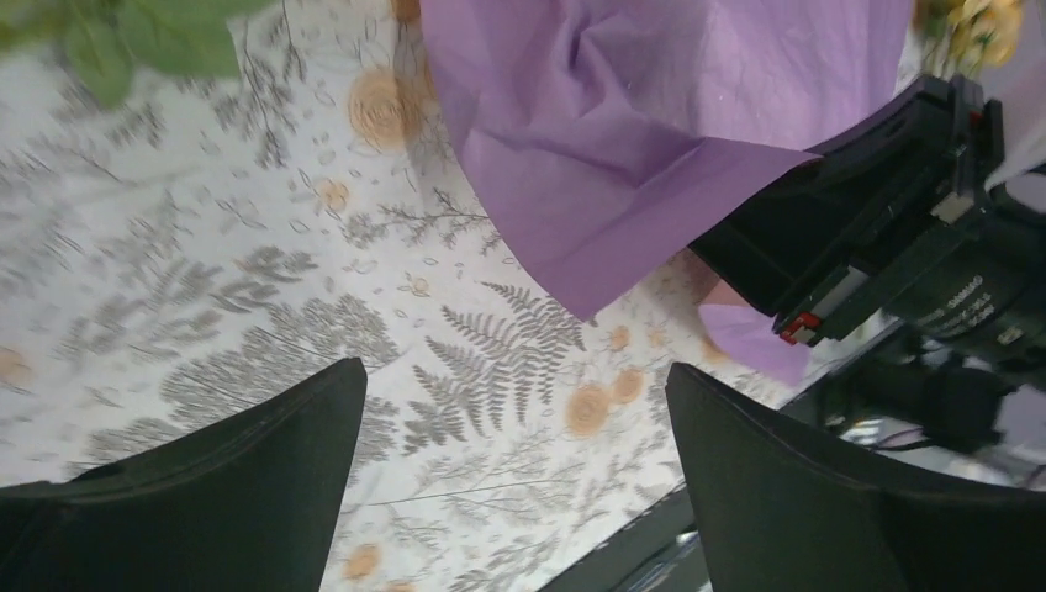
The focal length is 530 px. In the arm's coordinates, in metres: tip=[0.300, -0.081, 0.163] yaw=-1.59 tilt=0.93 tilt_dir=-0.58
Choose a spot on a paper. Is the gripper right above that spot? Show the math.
Paper: pixel (633, 110)
Where the gripper would land: (344, 305)
Gap right in the picture ≈ 0.098 m
Gap up in the picture ≈ 0.092 m
Picture right, in the arm's axes = (cos(yaw), sin(yaw)) = (cos(-1.59), sin(-1.59)) = (-0.019, -1.000)
Picture up, in the arm's axes = (-sin(yaw), cos(yaw)) = (1.000, -0.019)
Move = gap right × picture right + gap up × picture up = 0.098 × (-0.019, -1.000) + 0.092 × (1.000, -0.019) = (0.090, -0.100) m
Target = tip + move = (0.300, -0.081) + (0.090, -0.100) = (0.390, -0.181) m
Length of the move = √(0.090² + (-0.100)²) = 0.135 m
Lined up (within 0.02 m)? 0.135 ≥ 0.02, so no
